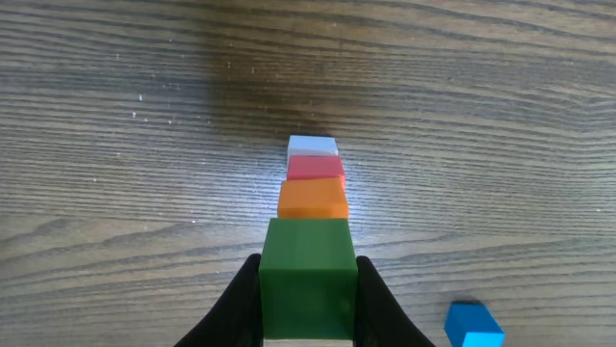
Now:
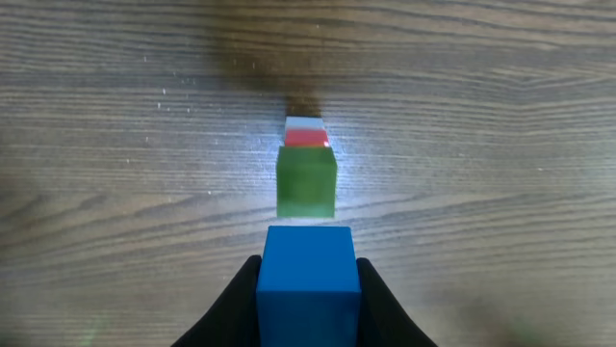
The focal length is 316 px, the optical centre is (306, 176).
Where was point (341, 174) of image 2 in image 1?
[354, 207]
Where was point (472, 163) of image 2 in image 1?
[514, 199]
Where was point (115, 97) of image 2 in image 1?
[80, 103]
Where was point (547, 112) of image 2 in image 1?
[614, 142]
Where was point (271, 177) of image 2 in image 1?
[270, 207]
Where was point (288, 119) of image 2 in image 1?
[292, 137]
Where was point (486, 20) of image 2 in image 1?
[548, 25]
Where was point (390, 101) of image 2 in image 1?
[420, 121]
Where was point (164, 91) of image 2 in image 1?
[140, 97]
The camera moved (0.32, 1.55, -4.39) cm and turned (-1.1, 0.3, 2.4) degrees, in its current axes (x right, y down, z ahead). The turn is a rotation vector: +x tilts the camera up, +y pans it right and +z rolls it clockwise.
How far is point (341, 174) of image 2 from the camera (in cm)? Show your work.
Match in image 1: (354, 207)
Lens distortion: small
Without the rotation = (354, 207) rotated by (1.1, -0.3, -2.4) degrees = (353, 199)
Shift in y = 199 - 174 = 25 px
Pixels from centre = 199 - 176 = 23 px
Depth = (focal length * move down - pixels from centre * move ahead) / shift = (316 * 1.55 - 23 * (-4.39)) / 25 = (489.8 - (-100.97)) / 25 = 590.77 / 25 = 23.6 cm
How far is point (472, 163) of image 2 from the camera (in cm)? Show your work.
Match in image 1: (514, 199)
Lens distortion: small
Without the rotation = (514, 199) rotated by (1.1, -0.3, -2.4) degrees = (512, 184)
Shift in x = 512 - 472 = 40 px
Pixels from centre = 512 - 306 = 206 px
Depth = (focal length * move right - pixels from centre * move ahead) / shift = (316 * 0.32 - 206 * (-4.39)) / 40 = (101.12 - (-904.34)) / 40 = 1005.46 / 40 = 25.1 cm
